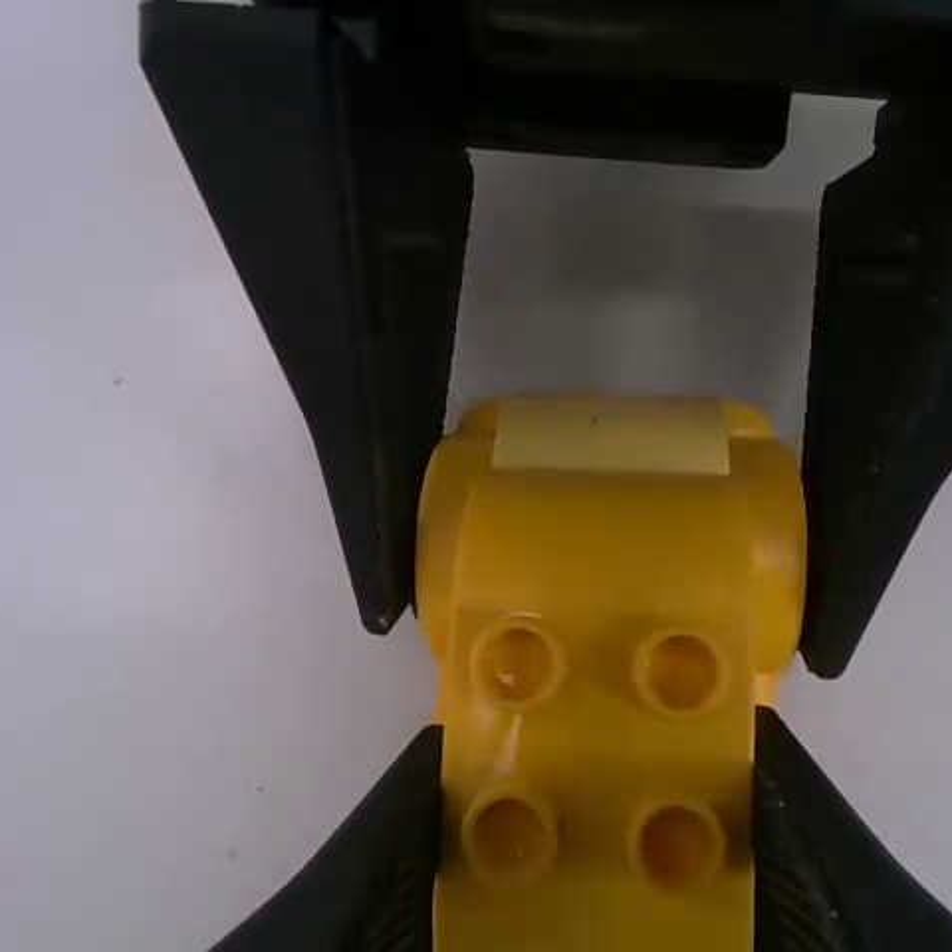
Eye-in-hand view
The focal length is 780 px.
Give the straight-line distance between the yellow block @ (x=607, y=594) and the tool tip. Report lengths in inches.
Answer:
1.1
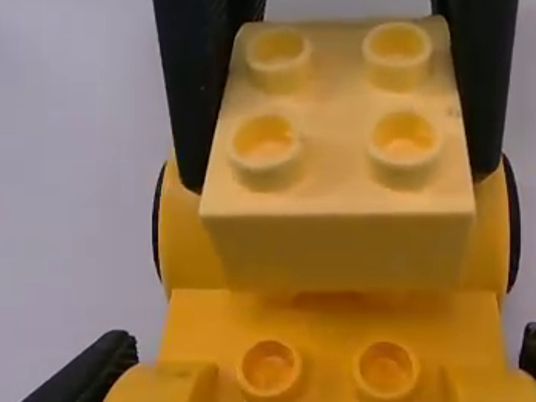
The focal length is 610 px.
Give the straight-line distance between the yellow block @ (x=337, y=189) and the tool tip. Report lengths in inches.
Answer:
1.4
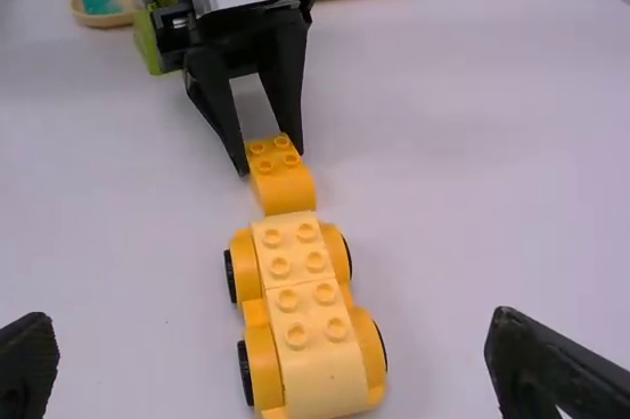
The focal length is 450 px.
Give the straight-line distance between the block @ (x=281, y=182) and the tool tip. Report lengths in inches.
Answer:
6.5
